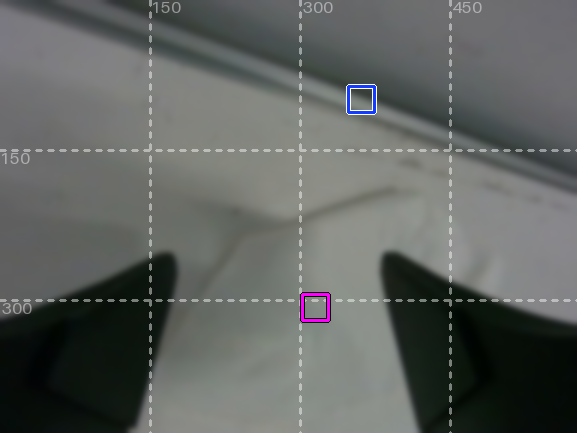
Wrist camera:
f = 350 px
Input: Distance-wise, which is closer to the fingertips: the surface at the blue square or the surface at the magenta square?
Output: the surface at the magenta square
